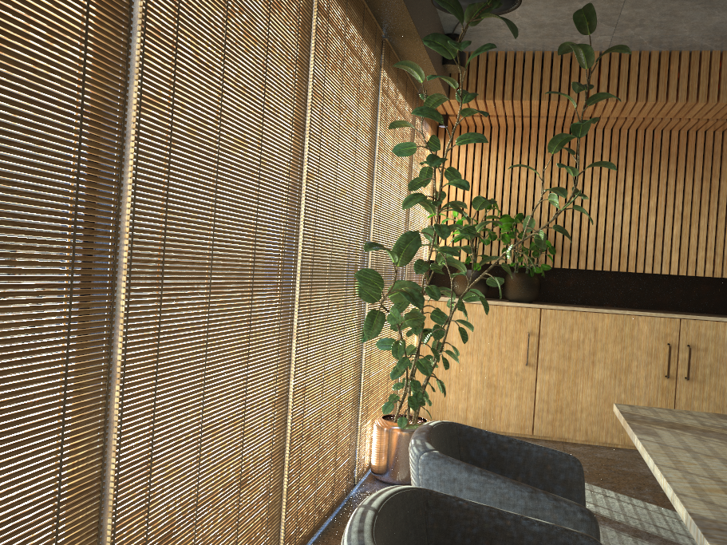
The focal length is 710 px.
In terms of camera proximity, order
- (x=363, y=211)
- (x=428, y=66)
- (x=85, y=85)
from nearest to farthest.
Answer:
(x=85, y=85) < (x=363, y=211) < (x=428, y=66)

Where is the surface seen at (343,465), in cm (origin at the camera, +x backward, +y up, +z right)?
(-441, -120, -12)

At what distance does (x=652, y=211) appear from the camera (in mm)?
6990

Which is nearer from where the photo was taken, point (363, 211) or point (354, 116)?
point (354, 116)

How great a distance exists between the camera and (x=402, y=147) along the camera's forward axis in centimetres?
486

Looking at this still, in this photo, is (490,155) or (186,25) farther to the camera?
(490,155)

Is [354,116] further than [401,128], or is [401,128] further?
[401,128]

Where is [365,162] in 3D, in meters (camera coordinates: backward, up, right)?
(-4.48, 0.70, 0.02)

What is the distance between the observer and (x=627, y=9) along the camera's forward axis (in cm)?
508

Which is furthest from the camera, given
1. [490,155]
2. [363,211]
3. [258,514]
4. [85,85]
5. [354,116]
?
[490,155]

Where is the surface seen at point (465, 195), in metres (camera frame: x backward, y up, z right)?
(-7.42, 0.81, 1.07)

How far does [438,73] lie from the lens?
18.5ft

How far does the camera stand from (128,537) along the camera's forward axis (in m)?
2.01

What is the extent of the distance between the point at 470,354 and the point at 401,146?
2.66m

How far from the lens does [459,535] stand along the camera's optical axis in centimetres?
190

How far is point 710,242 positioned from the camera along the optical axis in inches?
270

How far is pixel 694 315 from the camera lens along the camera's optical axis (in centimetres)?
636

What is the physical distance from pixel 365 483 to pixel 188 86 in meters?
3.49

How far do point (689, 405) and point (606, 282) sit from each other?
1.51 metres

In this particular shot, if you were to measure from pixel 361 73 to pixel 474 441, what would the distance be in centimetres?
240

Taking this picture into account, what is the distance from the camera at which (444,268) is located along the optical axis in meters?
7.67

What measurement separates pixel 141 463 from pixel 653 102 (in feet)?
17.5

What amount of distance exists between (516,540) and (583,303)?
227 inches
